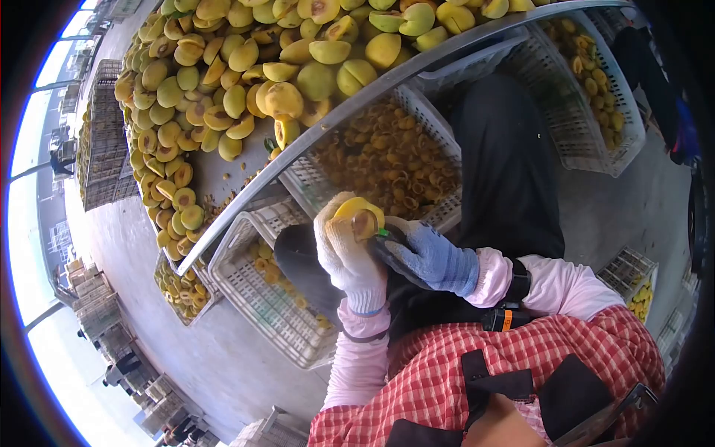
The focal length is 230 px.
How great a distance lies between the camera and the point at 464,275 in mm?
239

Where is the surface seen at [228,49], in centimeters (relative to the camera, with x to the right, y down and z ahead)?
(-22.4, -29.6, 26.2)

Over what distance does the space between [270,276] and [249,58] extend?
77.6 centimetres

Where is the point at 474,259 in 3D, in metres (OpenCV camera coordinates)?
(0.138, 0.045, 0.247)

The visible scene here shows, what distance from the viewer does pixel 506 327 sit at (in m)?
0.220

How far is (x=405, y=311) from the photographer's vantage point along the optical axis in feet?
1.289

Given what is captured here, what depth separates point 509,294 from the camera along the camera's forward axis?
0.228 meters

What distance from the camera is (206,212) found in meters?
0.433

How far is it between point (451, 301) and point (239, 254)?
0.782m

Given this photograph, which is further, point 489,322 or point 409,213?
point 409,213

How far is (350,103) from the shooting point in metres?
0.280

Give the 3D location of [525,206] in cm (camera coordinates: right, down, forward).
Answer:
(21.9, -2.0, 24.3)

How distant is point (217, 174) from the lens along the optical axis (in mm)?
415

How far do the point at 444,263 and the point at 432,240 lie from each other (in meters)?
0.029

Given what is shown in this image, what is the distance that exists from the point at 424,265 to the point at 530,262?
0.531ft

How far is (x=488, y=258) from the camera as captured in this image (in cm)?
24.9

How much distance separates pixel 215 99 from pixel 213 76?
63mm

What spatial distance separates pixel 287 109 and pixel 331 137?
1.515 ft

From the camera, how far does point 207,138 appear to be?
345mm
